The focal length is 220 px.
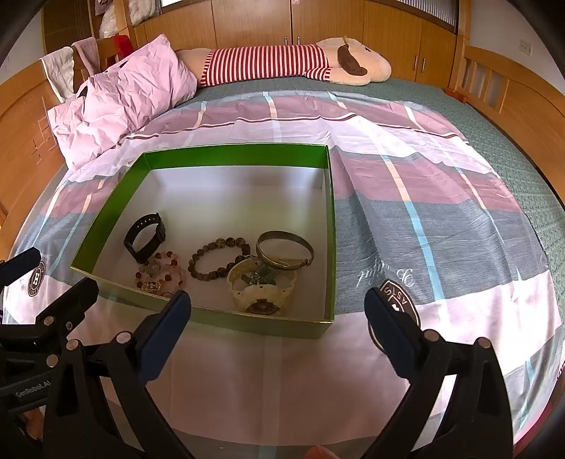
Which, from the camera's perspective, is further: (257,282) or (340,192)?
(340,192)

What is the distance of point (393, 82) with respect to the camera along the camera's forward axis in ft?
2.556

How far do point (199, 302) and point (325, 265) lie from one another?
138mm

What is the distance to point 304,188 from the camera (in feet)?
0.962

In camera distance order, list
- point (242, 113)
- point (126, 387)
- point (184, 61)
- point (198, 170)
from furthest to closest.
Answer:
point (184, 61) → point (242, 113) → point (198, 170) → point (126, 387)

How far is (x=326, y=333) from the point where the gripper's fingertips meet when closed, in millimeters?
91

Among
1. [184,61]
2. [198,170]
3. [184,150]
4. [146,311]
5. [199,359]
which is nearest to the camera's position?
[199,359]

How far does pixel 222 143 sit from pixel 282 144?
20.0 centimetres

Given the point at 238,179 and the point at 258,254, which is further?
the point at 238,179

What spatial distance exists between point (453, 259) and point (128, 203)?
448mm

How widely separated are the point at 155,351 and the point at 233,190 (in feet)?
0.860

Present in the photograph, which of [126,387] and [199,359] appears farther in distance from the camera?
[199,359]

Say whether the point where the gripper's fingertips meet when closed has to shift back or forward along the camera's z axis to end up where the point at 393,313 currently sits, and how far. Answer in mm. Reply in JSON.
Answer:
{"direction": "back", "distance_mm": 56}

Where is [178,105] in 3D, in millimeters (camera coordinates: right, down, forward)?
(-351, -436, 607)

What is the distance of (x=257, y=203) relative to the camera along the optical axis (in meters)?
0.285

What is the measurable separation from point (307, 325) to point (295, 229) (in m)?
0.140

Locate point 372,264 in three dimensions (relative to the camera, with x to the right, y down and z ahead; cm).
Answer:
(9.8, 3.5, 21.1)

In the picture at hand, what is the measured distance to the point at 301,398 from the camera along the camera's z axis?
14.7cm

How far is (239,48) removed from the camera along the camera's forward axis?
68.4cm

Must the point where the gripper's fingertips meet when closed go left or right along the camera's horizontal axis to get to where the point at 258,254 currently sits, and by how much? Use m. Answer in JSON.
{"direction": "left", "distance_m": 0.021}

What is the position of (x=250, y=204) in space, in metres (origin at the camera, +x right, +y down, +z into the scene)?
(-0.037, -0.034, 0.285)

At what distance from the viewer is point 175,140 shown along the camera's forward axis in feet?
1.409

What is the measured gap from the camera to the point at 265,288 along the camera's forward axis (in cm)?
17.3

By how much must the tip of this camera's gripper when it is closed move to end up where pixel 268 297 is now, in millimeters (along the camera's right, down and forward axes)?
(-9, 18, 41)

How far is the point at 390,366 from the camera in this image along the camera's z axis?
15.1cm

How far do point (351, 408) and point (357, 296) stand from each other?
0.370 feet

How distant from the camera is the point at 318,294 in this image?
205 mm
